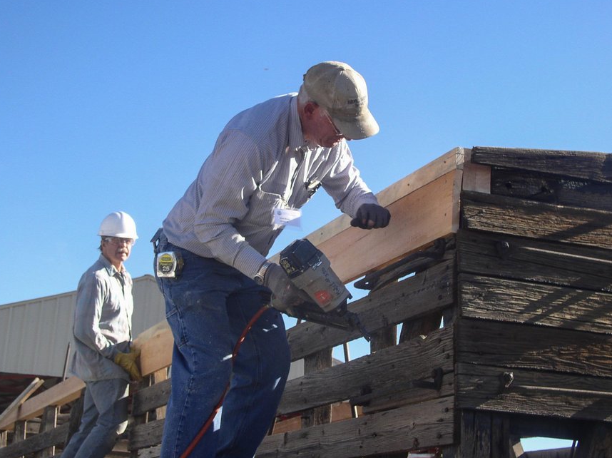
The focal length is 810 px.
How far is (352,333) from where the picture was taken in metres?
4.30

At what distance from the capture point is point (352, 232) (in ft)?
14.7

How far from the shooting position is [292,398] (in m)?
4.67

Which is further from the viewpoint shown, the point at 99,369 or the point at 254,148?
the point at 99,369

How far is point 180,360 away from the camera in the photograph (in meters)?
3.91

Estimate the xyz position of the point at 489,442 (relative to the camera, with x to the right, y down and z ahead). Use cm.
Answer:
(73, 85, 321)

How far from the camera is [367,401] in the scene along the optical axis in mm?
3875

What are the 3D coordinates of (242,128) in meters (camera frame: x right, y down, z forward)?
(-0.30, -0.47, 3.77)

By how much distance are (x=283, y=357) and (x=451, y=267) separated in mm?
1063

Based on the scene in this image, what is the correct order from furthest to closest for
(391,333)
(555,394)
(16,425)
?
(16,425) > (391,333) > (555,394)

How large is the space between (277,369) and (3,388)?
14657 millimetres

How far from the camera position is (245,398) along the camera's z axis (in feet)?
12.9

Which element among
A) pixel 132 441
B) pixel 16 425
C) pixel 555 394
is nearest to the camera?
pixel 555 394

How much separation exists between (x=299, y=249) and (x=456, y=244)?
69 centimetres

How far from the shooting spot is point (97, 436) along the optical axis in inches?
237

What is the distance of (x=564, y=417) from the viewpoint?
3375mm

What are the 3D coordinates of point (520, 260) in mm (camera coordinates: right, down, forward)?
(936, 138, 3537)

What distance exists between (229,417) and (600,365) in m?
1.72

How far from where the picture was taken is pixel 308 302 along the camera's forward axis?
3760 millimetres

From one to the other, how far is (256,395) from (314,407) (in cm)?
63

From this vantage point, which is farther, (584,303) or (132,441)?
(132,441)

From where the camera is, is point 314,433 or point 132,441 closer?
point 314,433

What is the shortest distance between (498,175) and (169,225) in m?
1.63
